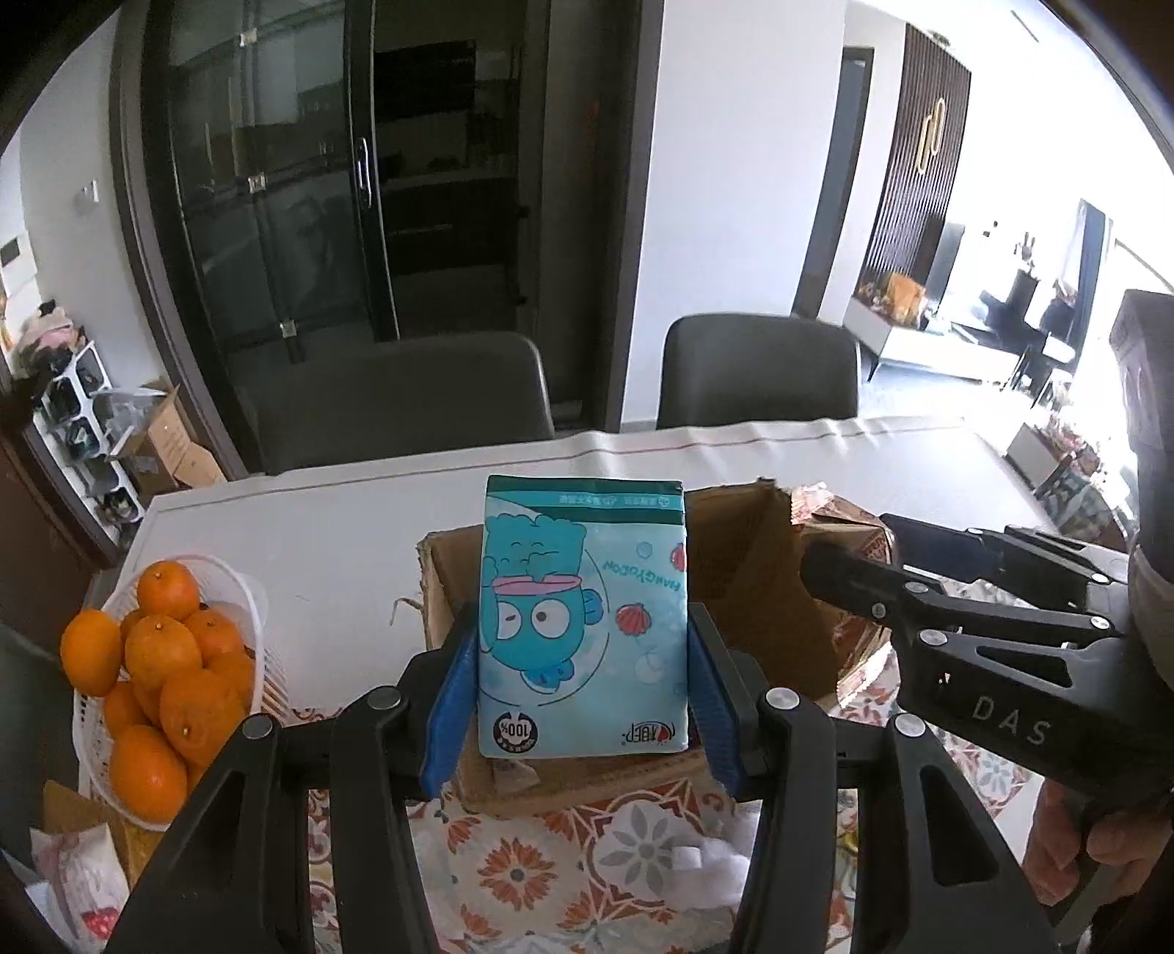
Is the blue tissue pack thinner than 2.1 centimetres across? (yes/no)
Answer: No.
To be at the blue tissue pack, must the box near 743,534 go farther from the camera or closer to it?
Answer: Closer.
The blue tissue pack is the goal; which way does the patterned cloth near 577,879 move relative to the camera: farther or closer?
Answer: Closer.
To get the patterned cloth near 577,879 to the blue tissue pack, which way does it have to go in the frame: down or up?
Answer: Up.
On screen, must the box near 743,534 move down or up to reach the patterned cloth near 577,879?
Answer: Down.
